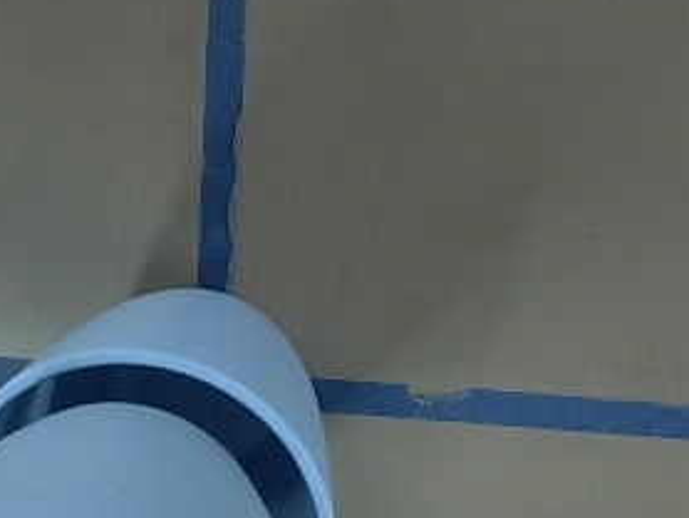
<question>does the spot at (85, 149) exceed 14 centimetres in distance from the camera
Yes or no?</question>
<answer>yes</answer>
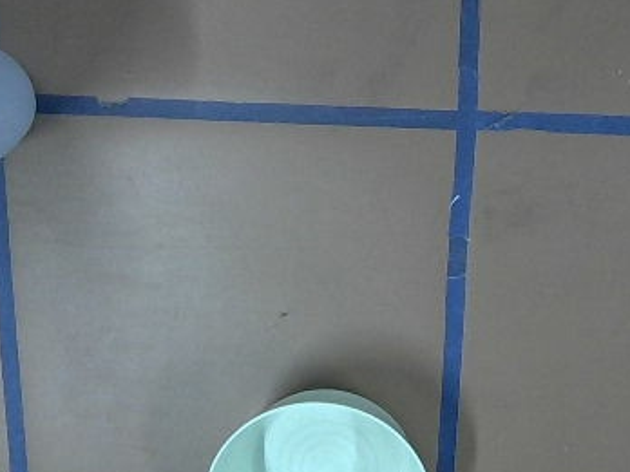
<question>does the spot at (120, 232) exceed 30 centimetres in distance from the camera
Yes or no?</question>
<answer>yes</answer>
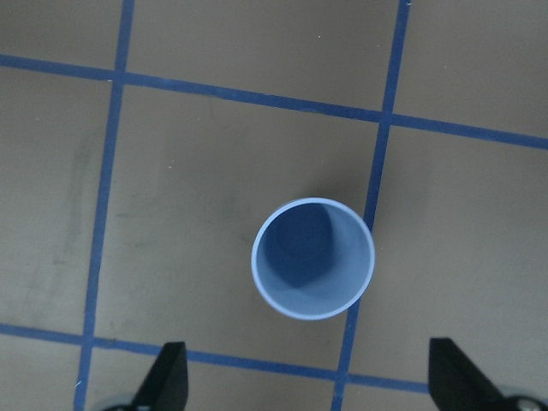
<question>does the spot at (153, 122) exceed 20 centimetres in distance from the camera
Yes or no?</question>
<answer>yes</answer>
